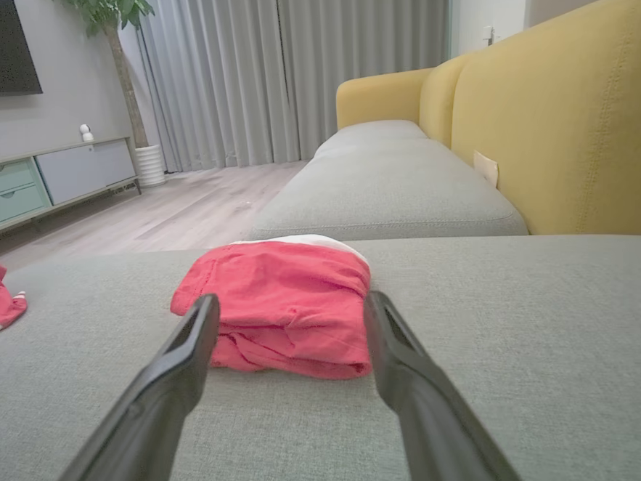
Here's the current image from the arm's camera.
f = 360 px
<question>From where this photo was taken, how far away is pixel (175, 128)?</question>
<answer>4.05m.</answer>
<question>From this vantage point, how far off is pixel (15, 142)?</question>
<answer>2.34m.</answer>
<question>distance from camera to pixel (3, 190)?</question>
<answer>1.89m.</answer>
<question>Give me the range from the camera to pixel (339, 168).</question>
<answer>1.08m.</answer>
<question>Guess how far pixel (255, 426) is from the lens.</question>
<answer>0.22m.</answer>
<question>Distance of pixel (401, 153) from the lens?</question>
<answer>1.22m.</answer>
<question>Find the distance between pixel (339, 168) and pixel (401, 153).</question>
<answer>0.26m.</answer>
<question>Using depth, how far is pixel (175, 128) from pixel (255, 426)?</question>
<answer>4.38m.</answer>
